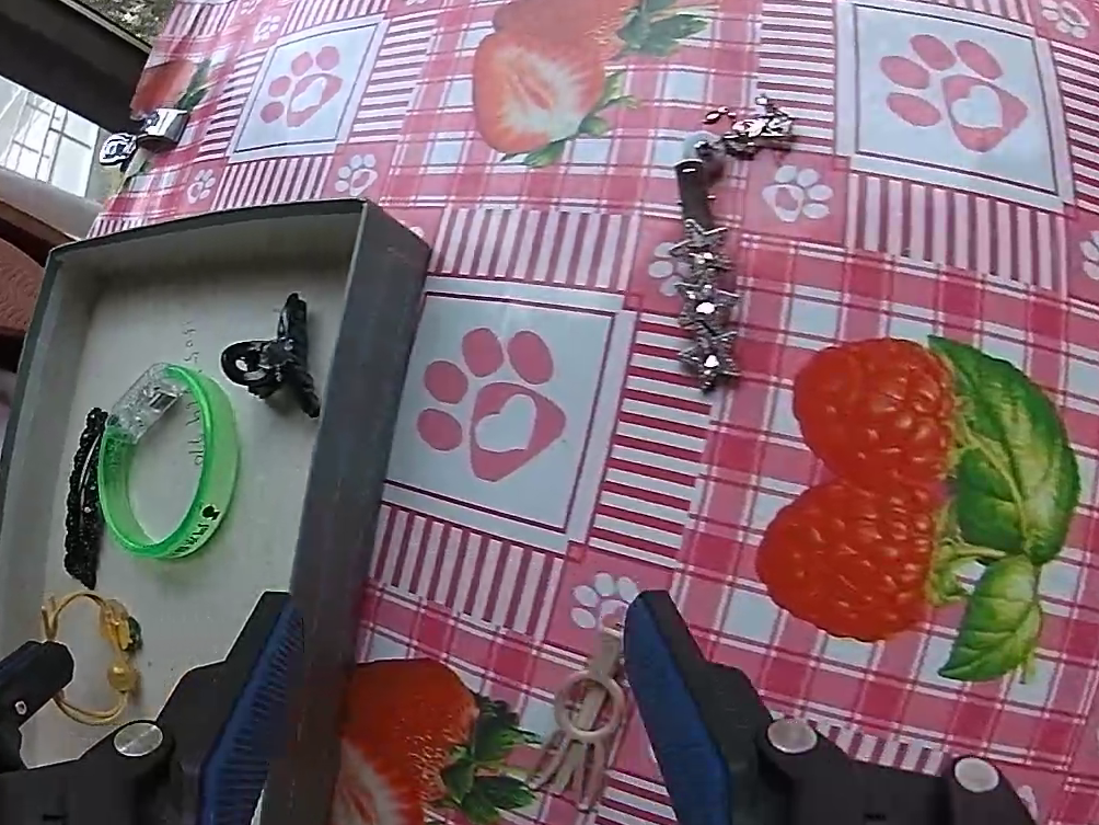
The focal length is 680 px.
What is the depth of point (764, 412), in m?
0.163
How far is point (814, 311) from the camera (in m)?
0.160
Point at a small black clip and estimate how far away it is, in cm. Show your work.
Location: (275, 364)
Endpoints: (221, 366), (308, 354)
Size in pixels = √((308 - 221)² + (366 - 354)²) = 88 px
True size ≈ 3.0 cm
Depth = focal length × true size / size in pixels = 680 × 3.0 / 88 = 23.2 cm
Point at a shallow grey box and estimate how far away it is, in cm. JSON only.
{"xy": [184, 289], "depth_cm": 27.4}
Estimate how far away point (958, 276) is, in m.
0.141
